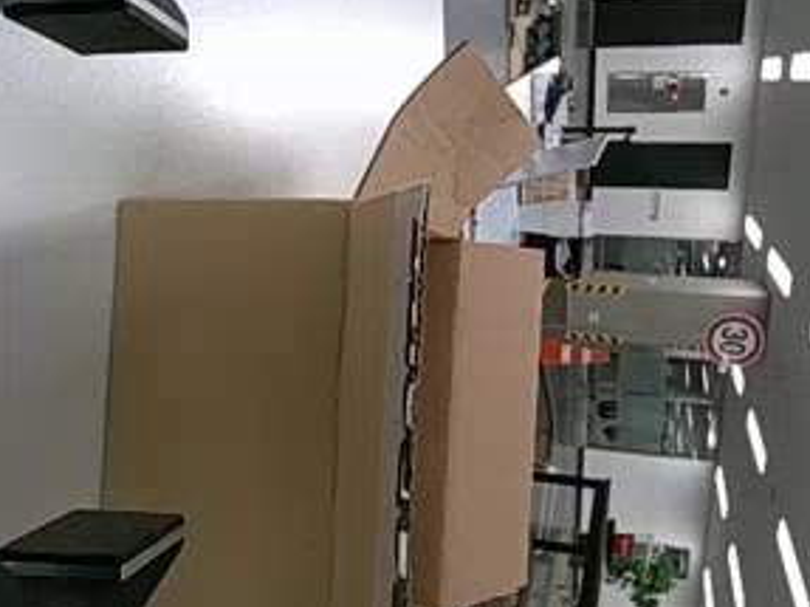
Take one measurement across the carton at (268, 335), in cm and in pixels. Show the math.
Actual span ≈ 24.3 cm
Endpoints: (114, 335), (537, 335)
Span in pixels = 537 - 114 = 423 px
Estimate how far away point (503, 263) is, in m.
0.382
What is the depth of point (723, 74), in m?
9.385
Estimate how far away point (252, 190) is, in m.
0.365
